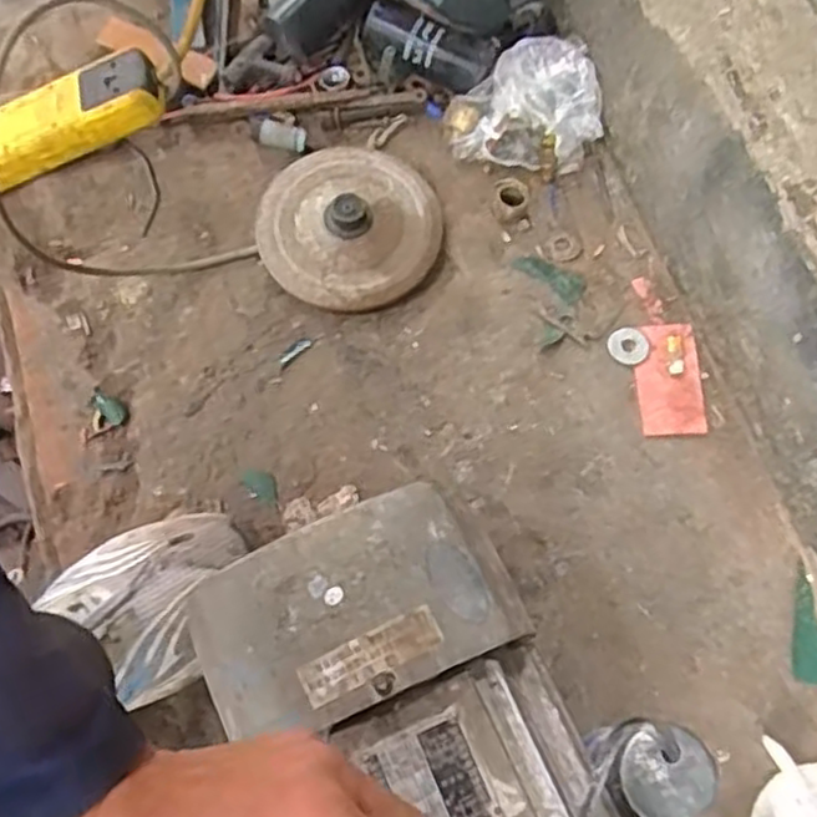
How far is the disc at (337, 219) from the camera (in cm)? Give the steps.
Opposite edges: (253, 228), (444, 228)
Actual span ≈ 15.1 cm
Span in pixels = 444 - 253 = 191 px
Focal length ≈ 850 px
Depth = focal length × actual span / span in pixels = 850 × 15.1 / 191 = 67.2 cm
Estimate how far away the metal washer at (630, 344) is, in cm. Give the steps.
Opposite edges: (606, 346), (650, 346)
Actual span ≈ 3.4 cm
Span in pixels = 650 - 606 = 44 px
Depth = focal length × actual span / span in pixels = 850 × 3.4 / 44 = 65.7 cm
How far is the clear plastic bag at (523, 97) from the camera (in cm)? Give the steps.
Opposite edges: (444, 120), (602, 120)
Actual span ≈ 13.0 cm
Span in pixels = 602 - 444 = 158 px
Depth = focal length × actual span / span in pixels = 850 × 13.0 / 158 = 69.9 cm
